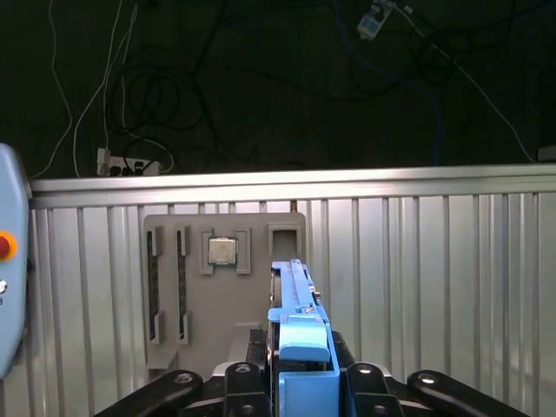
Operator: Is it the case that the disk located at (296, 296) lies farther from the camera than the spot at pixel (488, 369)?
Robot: no
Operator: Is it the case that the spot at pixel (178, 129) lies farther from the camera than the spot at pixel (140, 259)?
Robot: yes
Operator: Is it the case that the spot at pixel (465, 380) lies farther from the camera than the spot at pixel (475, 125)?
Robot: no
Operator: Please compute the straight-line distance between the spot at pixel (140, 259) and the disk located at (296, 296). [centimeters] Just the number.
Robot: 34.1
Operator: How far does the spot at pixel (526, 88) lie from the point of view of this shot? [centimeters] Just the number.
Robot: 129.4
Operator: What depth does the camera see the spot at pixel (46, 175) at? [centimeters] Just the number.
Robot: 127.9
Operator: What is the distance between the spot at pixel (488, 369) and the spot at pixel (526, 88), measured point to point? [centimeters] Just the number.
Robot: 126.7
